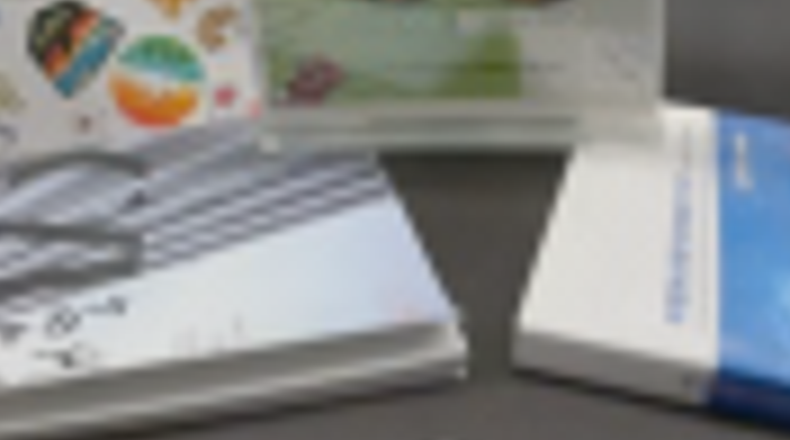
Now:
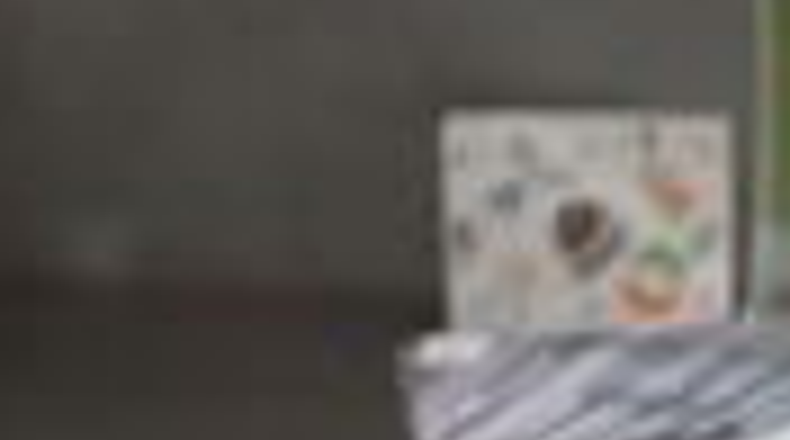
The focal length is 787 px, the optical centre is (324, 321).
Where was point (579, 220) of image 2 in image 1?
[56, 26]
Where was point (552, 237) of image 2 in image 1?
[28, 52]
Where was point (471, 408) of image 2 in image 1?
out of view
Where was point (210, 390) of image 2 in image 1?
out of view
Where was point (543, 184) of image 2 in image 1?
out of view
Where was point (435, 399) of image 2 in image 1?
out of view
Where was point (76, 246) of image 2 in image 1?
out of view
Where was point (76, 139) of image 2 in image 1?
out of view
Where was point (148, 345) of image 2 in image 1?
out of view
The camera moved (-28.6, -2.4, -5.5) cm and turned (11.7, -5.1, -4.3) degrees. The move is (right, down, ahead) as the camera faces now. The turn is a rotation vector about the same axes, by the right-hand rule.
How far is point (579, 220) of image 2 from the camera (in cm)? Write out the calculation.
Same point in image 1: (56, 26)
Lens distortion: too large to triangulate
Depth by eye ~ 52.2 cm
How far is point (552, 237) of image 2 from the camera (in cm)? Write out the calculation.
Same point in image 1: (28, 52)
Lens distortion: too large to triangulate
Depth by eye ~ 52.6 cm
